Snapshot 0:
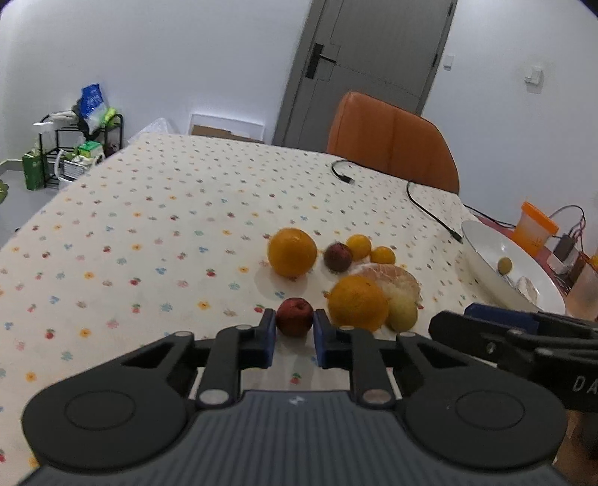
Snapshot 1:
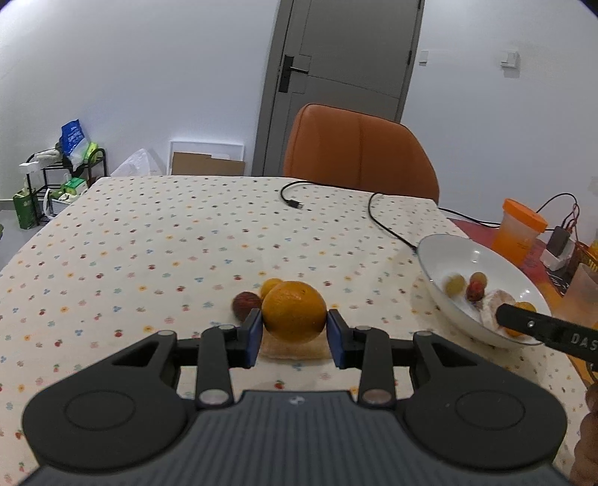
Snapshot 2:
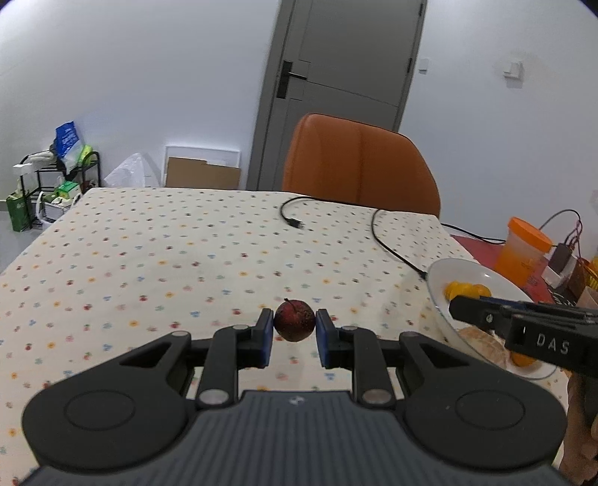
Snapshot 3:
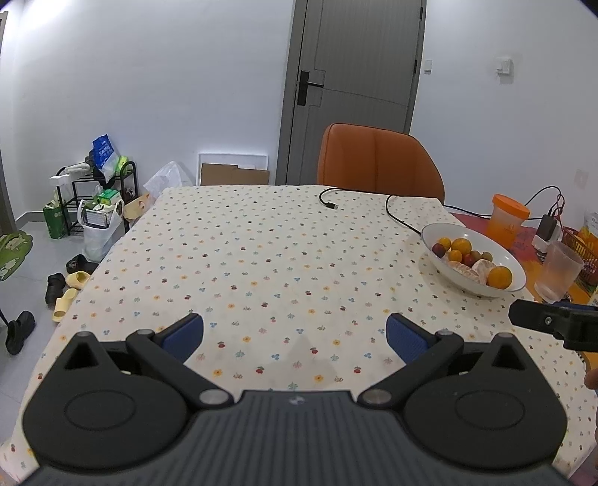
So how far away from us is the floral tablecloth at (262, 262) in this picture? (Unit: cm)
~37.4 cm.

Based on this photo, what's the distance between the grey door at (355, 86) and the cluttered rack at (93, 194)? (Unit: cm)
~188.7 cm.

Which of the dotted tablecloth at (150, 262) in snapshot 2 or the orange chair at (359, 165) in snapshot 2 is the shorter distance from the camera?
The dotted tablecloth.

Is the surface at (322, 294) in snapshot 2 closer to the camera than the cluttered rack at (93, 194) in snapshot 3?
Yes.

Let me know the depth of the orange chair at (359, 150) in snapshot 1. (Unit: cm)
~66.7 cm.

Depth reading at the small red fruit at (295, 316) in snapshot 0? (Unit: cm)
~14.6 cm.

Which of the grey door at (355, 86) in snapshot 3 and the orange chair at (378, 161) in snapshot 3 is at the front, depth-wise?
The orange chair.

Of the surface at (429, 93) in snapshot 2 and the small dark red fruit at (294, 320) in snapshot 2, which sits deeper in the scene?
The surface at (429, 93) in snapshot 2.

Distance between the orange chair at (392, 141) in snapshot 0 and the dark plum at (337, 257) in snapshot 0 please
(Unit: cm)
~58.6 cm.

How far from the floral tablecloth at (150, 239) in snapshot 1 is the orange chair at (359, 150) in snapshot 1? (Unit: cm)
~55.7 cm.

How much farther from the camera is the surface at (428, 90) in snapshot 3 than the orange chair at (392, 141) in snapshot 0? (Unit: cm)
73.4 cm.

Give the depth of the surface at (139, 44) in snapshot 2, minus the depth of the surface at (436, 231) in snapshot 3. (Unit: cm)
61.4 cm.

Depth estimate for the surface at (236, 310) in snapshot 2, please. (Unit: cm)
~24.1 cm.

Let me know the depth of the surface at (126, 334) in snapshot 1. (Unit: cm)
~17.9 cm.

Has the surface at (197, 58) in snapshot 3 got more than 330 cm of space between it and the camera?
No.

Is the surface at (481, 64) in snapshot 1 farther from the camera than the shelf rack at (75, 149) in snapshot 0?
No.

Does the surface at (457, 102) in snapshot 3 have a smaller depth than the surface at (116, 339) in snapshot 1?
No.

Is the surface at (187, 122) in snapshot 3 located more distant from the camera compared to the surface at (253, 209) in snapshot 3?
Yes.

